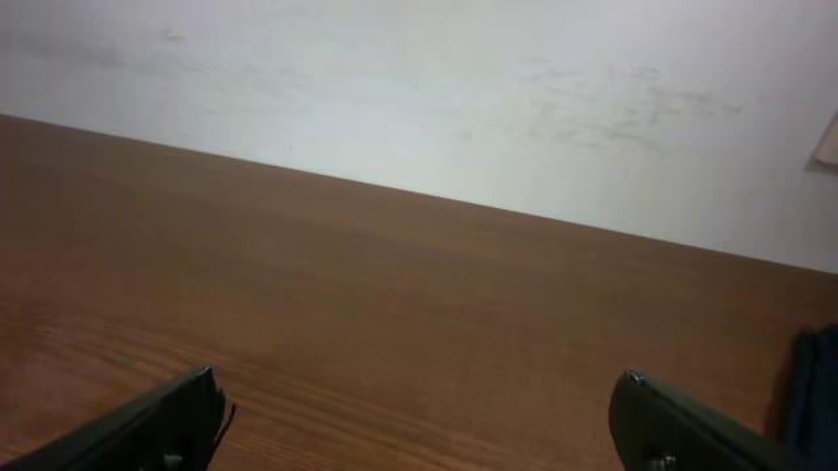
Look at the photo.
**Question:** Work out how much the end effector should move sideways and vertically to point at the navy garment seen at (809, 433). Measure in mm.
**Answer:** right: 281 mm, down: 184 mm

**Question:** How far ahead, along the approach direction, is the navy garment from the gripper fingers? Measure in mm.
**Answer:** 146 mm

